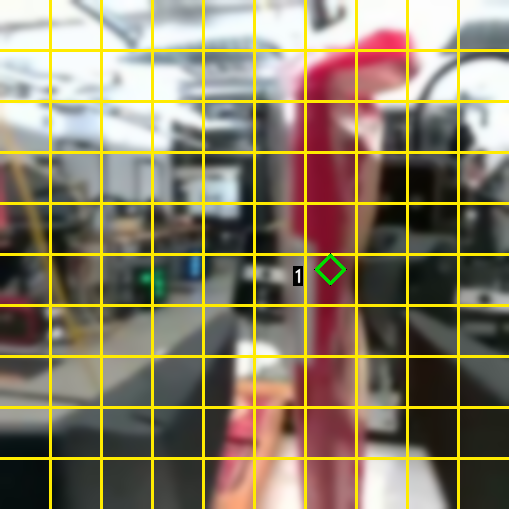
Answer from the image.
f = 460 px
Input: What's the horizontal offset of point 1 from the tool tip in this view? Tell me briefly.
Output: Measured left/right from the fingertips, point 1 sits 0.2 centimeters to the right.
